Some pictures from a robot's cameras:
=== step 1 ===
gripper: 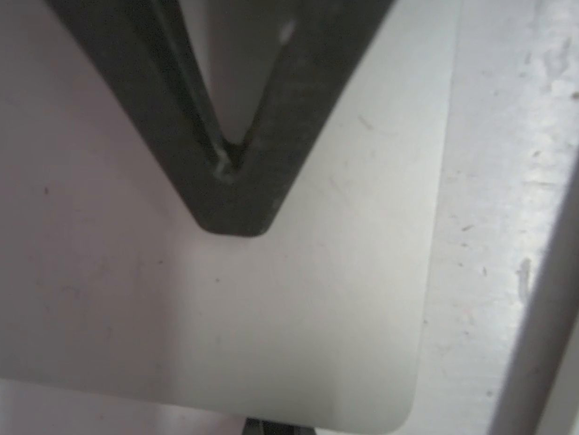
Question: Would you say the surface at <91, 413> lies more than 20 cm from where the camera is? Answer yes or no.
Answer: no

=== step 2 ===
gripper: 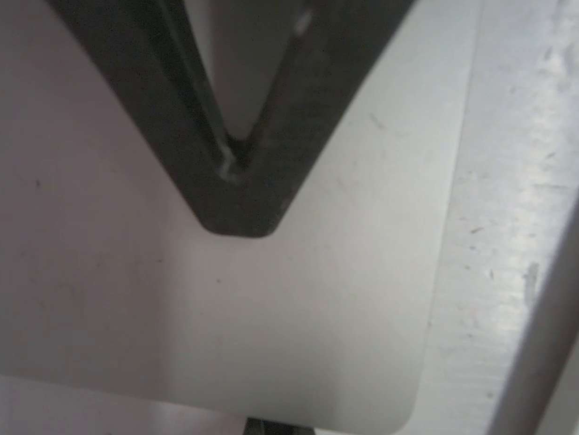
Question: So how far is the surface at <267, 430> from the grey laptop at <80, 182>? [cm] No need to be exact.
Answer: They're about 9 cm apart.

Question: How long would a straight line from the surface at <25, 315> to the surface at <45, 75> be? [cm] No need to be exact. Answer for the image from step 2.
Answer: Straight line: 7 cm.

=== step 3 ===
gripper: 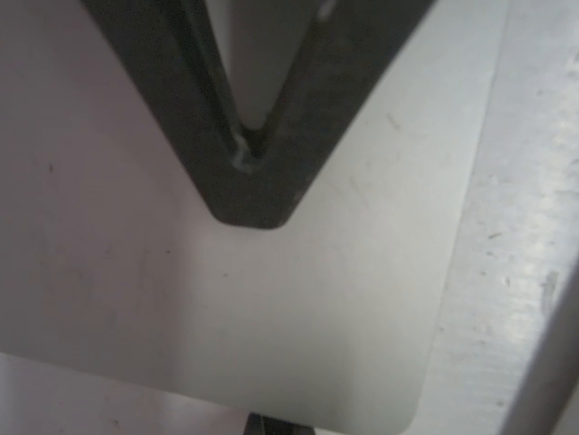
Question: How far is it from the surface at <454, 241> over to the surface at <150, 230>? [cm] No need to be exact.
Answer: Best guess: 8 cm.

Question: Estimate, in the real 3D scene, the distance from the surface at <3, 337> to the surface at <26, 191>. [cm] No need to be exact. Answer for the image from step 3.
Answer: Best guess: 5 cm.

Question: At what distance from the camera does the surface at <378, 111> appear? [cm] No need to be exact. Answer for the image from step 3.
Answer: 7 cm from the camera.

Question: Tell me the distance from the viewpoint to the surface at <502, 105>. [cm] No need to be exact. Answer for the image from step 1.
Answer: 8 cm or so.

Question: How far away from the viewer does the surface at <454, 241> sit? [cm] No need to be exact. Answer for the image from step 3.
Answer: 8 cm or so.

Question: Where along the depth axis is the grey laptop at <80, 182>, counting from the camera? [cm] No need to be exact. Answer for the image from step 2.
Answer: Depth: 8 cm.

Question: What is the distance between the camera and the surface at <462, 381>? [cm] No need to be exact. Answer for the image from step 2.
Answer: 9 cm.

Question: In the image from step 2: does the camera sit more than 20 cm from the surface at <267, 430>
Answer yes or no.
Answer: no

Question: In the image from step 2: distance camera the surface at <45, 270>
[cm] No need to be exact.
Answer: The camera is 8 cm from the surface at <45, 270>.

